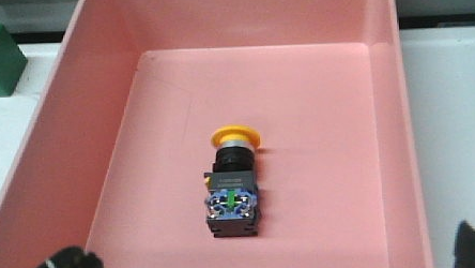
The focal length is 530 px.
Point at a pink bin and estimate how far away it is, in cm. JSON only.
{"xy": [277, 41], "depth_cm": 48.8}
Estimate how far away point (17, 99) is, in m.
0.49
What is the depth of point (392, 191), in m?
0.35
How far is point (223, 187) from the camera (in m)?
0.37
